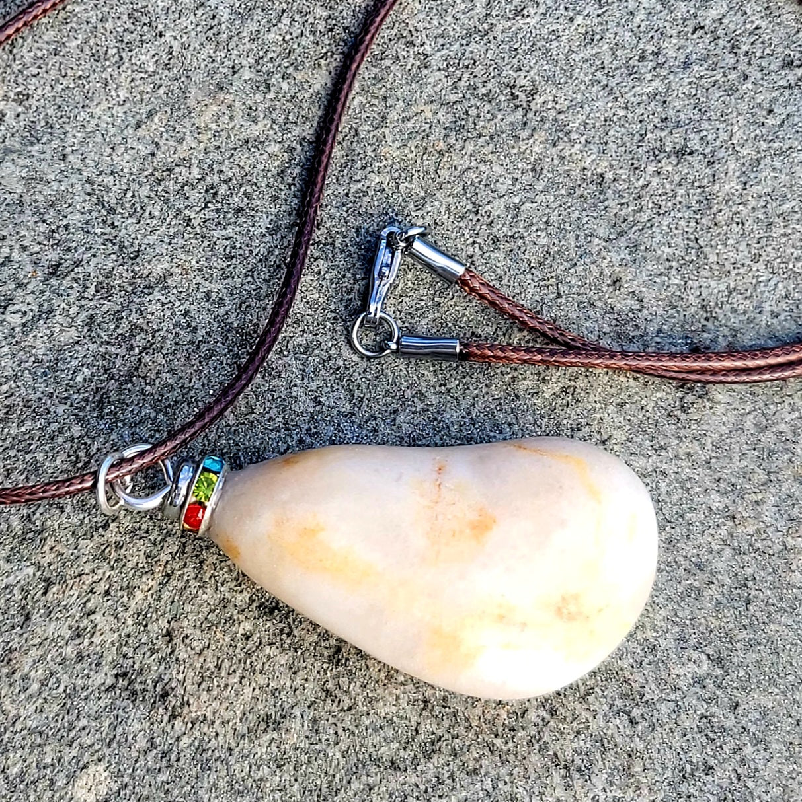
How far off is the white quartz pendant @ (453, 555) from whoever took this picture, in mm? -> 129 mm
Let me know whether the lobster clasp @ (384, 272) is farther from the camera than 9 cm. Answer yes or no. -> yes
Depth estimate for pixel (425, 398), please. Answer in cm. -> 14.8 cm
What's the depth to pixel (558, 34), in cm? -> 16.5 cm
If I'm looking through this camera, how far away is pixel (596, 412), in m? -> 0.151 m
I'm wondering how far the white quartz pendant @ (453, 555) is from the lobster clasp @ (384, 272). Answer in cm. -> 3.8 cm
